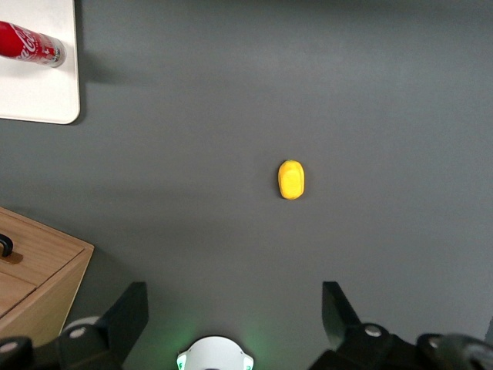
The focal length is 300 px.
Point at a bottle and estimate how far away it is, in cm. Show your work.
Position in the image: (21, 44)
Edges: (27, 61), (34, 32)
Size in the image = sqrt((34 - 27)^2 + (61 - 32)^2) = 30 px
Actual size ≈ 4.8 cm
Distance = focal length * actual size / size in the image = 300 * 4.8 / 30 = 48.0 cm
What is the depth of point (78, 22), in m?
0.536
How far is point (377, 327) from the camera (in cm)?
9.3
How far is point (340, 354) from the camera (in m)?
0.079
